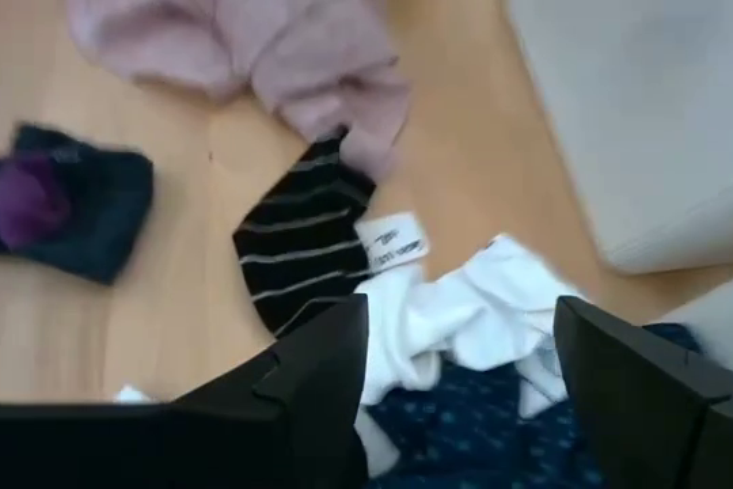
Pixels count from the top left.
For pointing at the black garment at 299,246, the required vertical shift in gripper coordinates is down.
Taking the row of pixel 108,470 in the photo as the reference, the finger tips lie above it.
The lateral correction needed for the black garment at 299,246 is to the left.
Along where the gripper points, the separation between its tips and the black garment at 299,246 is 6.3 inches.
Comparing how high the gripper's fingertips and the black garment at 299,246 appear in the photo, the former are lower.
